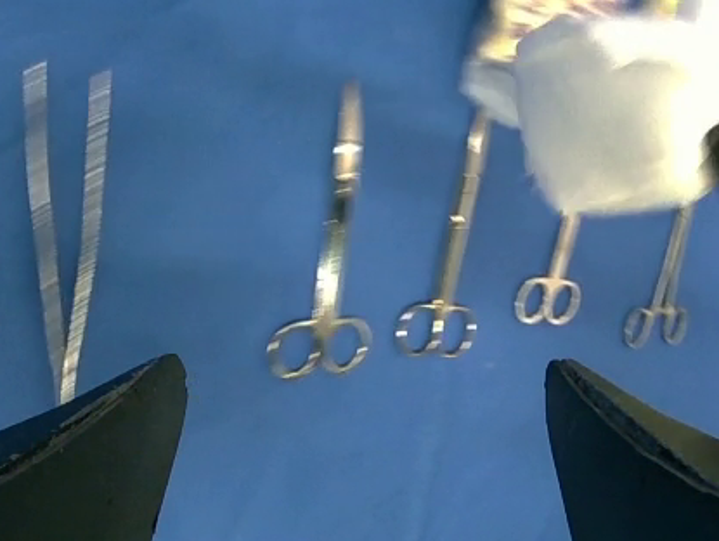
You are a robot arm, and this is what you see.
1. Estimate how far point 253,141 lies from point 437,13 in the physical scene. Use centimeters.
10.8 centimeters
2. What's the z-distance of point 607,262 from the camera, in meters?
0.433 meters
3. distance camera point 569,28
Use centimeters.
16.3 centimeters
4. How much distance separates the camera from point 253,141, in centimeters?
27.8 centimeters
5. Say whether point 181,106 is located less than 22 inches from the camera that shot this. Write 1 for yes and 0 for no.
1
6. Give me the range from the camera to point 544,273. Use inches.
15.8 inches
